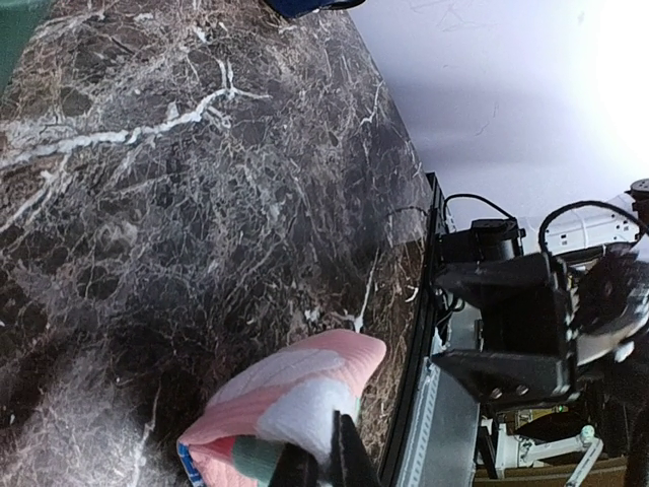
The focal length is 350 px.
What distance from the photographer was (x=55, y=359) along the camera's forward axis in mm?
104

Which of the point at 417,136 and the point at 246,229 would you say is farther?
the point at 417,136

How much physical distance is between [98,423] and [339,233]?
23.9cm

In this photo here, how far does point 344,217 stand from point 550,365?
0.214 m

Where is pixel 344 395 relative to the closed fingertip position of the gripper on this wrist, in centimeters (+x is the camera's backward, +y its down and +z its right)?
(-0.5, -0.9, 0.6)

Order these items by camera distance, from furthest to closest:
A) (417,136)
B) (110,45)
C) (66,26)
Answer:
1. (417,136)
2. (110,45)
3. (66,26)

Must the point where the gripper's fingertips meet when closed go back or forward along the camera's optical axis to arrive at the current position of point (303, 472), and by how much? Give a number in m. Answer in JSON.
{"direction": "back", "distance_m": 0.028}

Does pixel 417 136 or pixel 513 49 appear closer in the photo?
pixel 513 49

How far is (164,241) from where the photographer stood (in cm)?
16.1

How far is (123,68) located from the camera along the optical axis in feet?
0.490

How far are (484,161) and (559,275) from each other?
0.511m

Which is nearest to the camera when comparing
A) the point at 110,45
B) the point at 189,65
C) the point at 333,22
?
the point at 110,45

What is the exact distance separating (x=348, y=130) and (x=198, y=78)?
0.677 feet

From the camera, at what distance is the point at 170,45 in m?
0.179

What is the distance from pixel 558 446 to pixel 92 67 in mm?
1216

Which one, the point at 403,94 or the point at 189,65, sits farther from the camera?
the point at 403,94

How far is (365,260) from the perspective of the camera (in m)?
0.340

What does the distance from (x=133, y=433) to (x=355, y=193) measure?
29.3 centimetres

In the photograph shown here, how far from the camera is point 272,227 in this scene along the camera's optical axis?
0.232 m

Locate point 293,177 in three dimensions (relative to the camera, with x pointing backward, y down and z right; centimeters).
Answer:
(-26.4, -5.2, -1.7)

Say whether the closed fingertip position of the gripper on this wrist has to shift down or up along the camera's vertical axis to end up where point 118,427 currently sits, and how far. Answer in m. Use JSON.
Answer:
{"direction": "down", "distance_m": 0.024}

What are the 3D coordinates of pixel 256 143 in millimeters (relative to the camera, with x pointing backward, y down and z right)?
(-234, -71, -42)

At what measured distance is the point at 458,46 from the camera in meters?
0.523

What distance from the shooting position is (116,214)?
0.140 meters

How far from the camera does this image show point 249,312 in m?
0.200

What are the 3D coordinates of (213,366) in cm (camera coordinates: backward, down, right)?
(-16.9, 6.4, -5.3)

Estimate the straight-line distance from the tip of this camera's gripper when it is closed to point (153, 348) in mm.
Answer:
93
